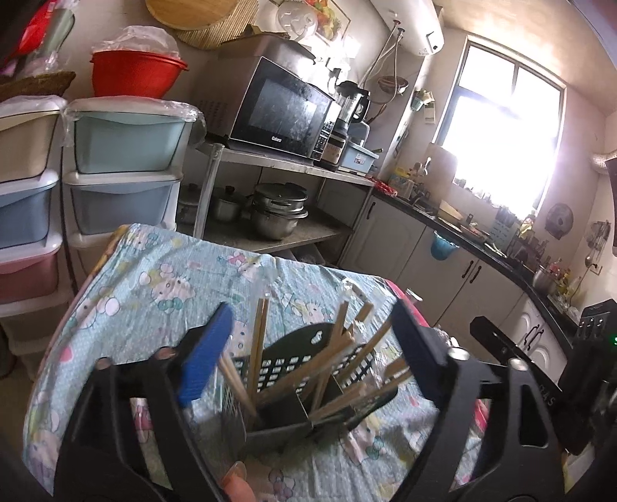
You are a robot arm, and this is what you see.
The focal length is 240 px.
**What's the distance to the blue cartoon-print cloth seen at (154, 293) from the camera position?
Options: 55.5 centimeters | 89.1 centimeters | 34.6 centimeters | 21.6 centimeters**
34.6 centimeters

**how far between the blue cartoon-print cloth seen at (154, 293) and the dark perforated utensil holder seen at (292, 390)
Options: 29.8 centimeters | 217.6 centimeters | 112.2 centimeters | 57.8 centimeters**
29.8 centimeters

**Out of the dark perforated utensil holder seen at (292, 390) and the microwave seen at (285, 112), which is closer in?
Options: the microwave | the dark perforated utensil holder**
the dark perforated utensil holder

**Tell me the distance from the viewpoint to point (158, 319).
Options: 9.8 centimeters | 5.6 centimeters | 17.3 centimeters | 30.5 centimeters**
30.5 centimeters

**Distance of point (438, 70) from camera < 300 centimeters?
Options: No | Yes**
Yes

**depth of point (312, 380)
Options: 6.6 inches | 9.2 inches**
9.2 inches

